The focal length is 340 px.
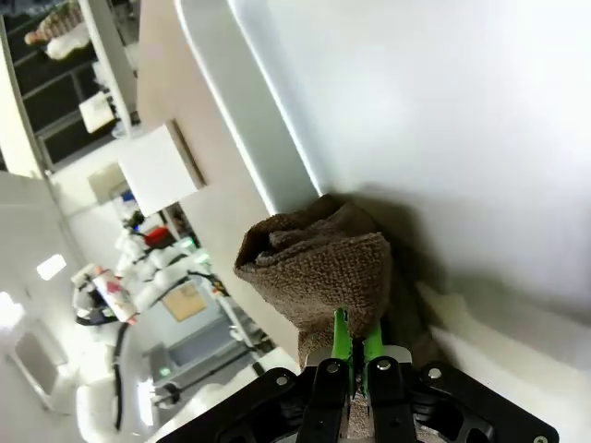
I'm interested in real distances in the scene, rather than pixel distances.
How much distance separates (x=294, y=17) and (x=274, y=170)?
0.081 meters

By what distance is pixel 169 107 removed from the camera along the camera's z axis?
0.410 meters

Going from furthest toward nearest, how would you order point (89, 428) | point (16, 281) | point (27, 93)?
point (27, 93), point (16, 281), point (89, 428)

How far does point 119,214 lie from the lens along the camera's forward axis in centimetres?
523.1

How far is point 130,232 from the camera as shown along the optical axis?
2.018 meters

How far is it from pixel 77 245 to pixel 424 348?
20.041 feet

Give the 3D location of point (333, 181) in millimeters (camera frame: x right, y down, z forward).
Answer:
(21, -25, 163)

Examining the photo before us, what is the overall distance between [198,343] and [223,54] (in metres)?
5.858

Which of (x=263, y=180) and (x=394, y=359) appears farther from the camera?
(x=263, y=180)

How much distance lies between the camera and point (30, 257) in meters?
3.106

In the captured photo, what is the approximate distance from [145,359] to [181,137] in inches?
240.13

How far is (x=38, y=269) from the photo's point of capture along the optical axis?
3179 millimetres

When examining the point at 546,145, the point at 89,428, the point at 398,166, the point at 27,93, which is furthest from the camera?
the point at 27,93

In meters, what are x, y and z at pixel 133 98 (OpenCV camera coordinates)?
(-0.718, -0.609, 1.345)

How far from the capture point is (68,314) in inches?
135.56

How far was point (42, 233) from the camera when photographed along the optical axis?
3.775 m

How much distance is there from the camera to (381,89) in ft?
0.344

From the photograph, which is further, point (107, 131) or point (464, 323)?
point (107, 131)

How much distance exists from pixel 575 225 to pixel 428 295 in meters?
0.082

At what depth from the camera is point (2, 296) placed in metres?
2.141

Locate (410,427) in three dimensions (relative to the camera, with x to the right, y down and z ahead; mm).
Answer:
(29, 47, 68)

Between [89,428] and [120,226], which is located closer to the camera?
[89,428]

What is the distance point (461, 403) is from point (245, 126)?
15.7cm
